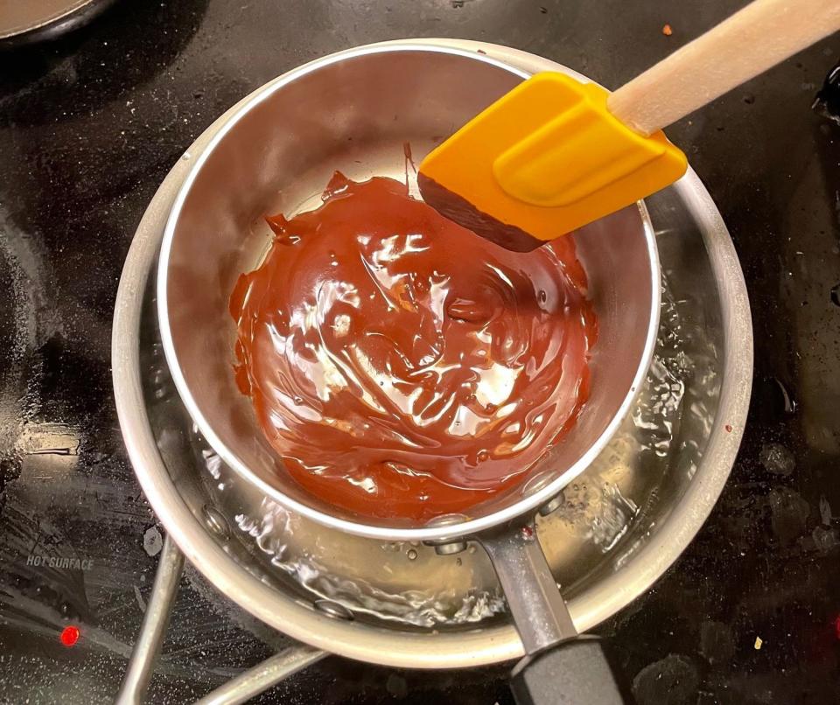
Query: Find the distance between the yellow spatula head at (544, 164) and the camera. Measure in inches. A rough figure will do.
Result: 10 in
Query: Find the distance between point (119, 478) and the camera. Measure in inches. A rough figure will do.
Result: 14 in
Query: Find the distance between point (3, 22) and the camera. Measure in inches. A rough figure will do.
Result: 15 in
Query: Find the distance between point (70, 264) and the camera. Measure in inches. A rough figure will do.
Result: 14 in
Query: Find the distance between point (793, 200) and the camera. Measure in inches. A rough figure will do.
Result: 14 in
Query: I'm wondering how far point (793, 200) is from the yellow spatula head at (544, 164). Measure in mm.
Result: 162 mm
